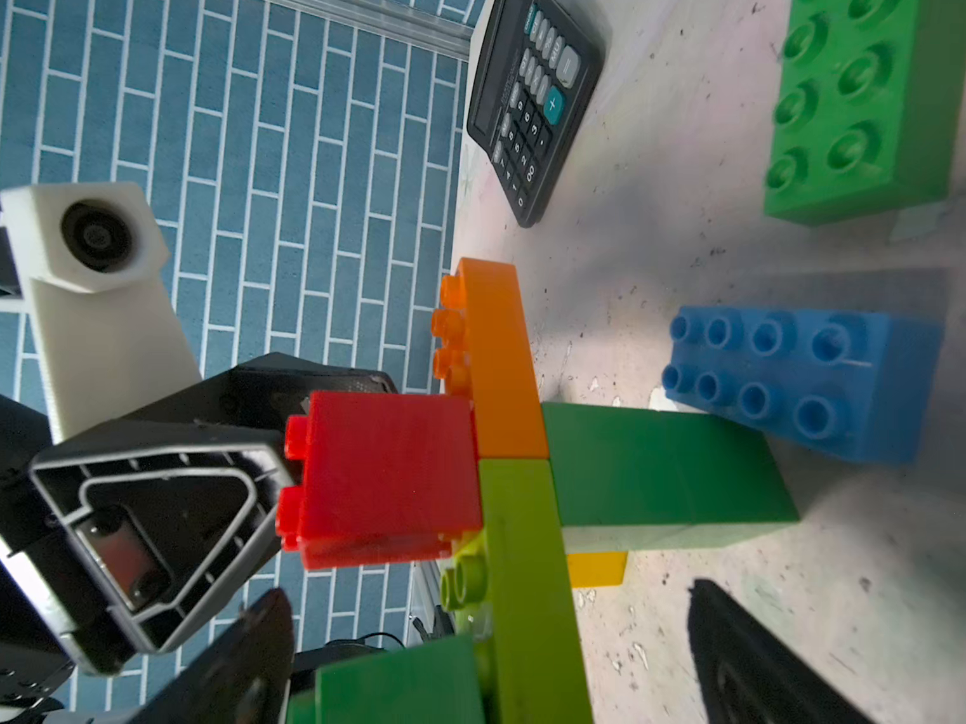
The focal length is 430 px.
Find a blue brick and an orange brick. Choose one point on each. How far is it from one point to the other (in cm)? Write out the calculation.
Blue brick: pixel (826, 379), depth ≈ 10.3 cm
Orange brick: pixel (483, 360), depth ≈ 12.1 cm
Offset in the image plane ≈ 8.2 cm
Depth offset = 12.1 - 10.3 = 1.8 cm
Distance = √(offset in the image plane² + depth offset²) = √(8.2² + 1.8²) = 8.4 cm
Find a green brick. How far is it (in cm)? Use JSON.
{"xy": [881, 21], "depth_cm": 9.8}
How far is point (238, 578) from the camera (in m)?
0.123
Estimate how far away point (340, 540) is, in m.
0.090
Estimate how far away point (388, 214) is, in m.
0.701
